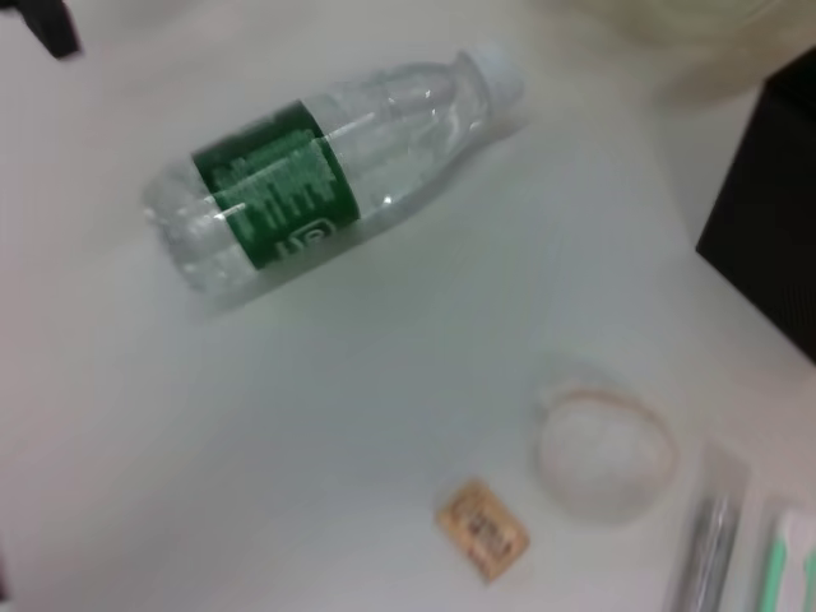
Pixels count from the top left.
(1) If a divider were set up midway between the bottle @ (324, 167) and the eraser, which compartment would the bottle @ (324, 167) end up in, from the camera's view: right or left?
Solution: left
(2) If the glue were spun around to face directly away from the bottle @ (324, 167), which side of the picture would it be facing, right or left?
Solution: right
(3) If you rotated this photo by 180 degrees, would the bottle @ (324, 167) be the higher of the two, compared with the glue?
Solution: no
(4) To centre the paper ball in the photo, should the camera be panned left or right?
Solution: right
(5) Taking max over x of the image's centre point and the glue, which would be picked, the object or the centre?
Solution: the object
(6) If the picture were flipped upside down, would the glue be above the paper ball?
Solution: yes
